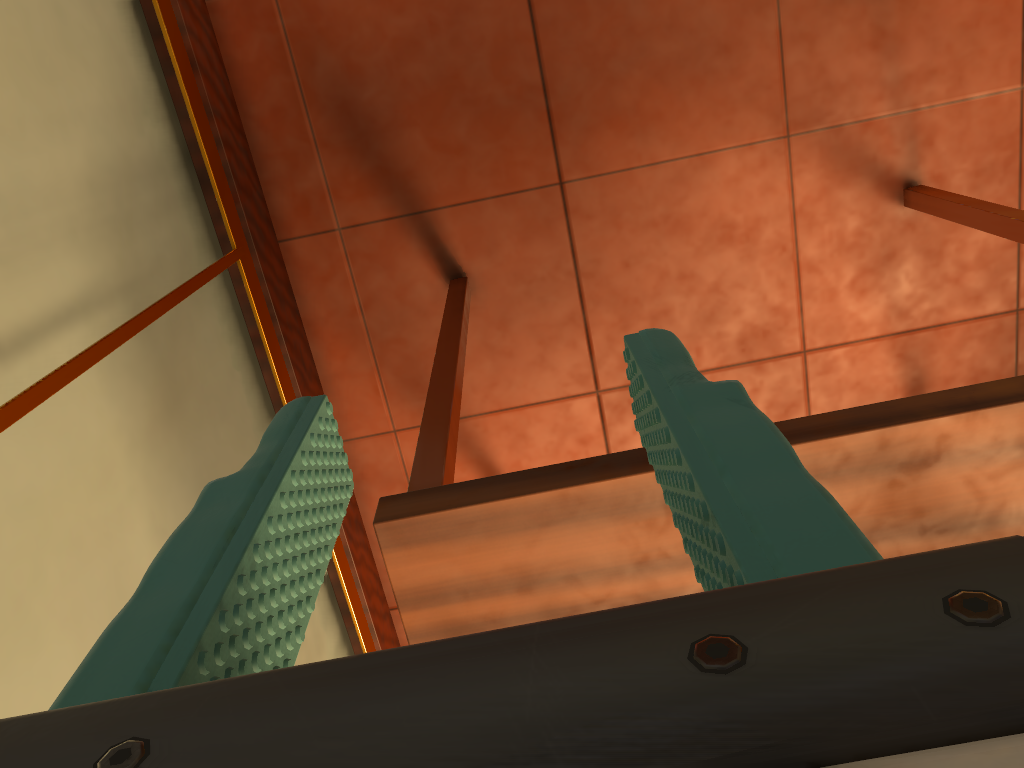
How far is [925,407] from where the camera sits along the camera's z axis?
0.584 m

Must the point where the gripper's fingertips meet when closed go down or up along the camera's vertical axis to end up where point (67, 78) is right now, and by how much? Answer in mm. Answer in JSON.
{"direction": "up", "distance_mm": 334}

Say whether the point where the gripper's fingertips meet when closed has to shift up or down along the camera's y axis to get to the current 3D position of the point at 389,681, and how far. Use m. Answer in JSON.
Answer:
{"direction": "down", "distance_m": 0.019}

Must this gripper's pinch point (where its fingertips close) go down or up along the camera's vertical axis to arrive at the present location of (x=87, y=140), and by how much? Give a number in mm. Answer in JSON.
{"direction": "up", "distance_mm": 272}

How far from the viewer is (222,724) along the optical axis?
0.231ft

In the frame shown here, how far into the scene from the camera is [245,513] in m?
0.133

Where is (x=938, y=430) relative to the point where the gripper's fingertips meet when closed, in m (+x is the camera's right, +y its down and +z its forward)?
(0.304, 0.026, 0.387)

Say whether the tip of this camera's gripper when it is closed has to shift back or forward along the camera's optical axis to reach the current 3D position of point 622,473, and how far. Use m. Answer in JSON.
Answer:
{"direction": "forward", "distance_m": 0.397}

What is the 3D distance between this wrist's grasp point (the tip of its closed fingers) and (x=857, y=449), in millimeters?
465

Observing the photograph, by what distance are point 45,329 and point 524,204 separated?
0.747 metres

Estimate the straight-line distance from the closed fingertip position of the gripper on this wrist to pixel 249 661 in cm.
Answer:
8.3

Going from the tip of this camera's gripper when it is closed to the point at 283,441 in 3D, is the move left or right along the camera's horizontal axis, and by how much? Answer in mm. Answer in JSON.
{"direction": "left", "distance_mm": 38}

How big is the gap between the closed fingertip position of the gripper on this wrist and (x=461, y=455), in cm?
127.6

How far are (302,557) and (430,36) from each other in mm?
1200

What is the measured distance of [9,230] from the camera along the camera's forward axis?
2.385 ft

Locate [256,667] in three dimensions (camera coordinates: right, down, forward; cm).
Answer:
(-3.7, 4.1, 11.7)

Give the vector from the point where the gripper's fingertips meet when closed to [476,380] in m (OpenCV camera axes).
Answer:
(-0.055, -0.012, 1.218)

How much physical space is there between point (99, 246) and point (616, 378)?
83.0 cm

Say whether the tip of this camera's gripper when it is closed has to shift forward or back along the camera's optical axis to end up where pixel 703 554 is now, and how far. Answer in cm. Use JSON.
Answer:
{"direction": "back", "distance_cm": 6.8}

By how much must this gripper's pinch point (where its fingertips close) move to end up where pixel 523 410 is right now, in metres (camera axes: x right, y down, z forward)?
(0.026, 0.040, 1.240)
